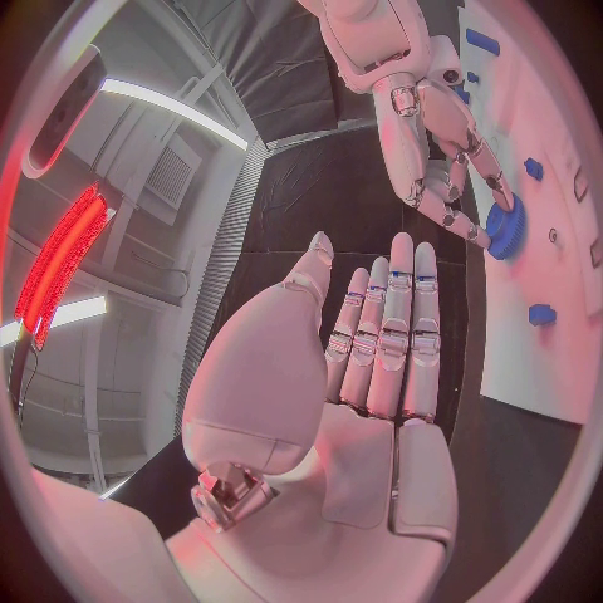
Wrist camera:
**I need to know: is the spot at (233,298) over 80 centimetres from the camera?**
yep

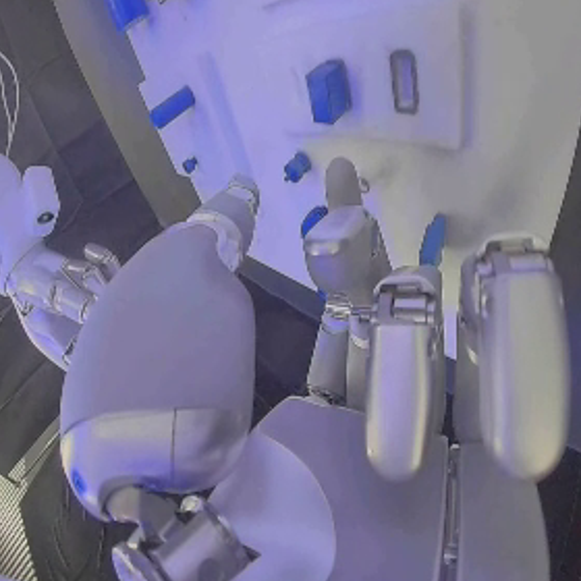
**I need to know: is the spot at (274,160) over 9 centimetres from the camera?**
yep

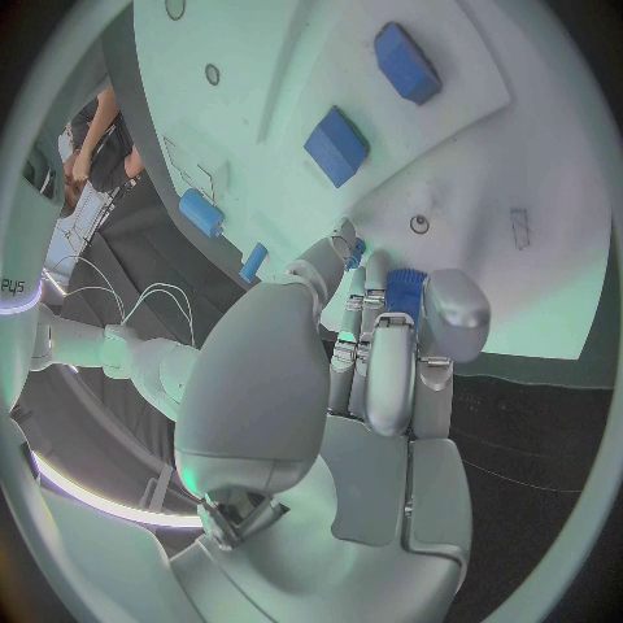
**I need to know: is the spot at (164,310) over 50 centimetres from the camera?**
yep

